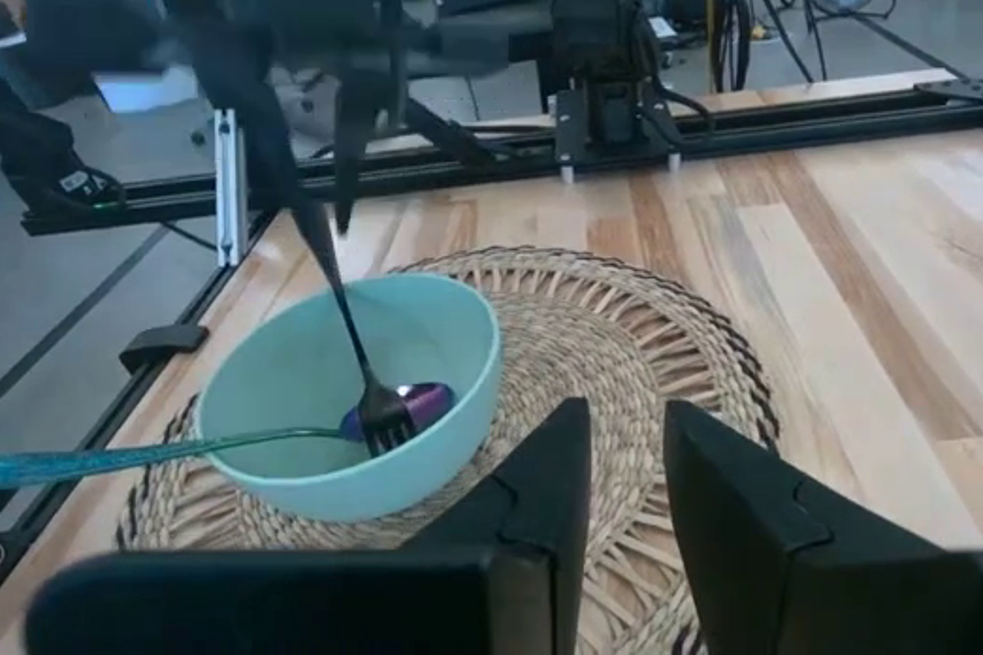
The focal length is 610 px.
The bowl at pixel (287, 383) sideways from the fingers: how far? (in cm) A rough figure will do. 17 centimetres to the left
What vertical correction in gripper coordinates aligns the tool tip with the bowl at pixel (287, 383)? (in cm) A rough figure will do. 9 centimetres down
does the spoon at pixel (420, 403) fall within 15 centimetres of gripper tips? no
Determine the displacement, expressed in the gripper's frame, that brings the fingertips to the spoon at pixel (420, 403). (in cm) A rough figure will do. 9 centimetres to the left, 10 centimetres down, 20 centimetres forward
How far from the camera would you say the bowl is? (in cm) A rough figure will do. 33 centimetres
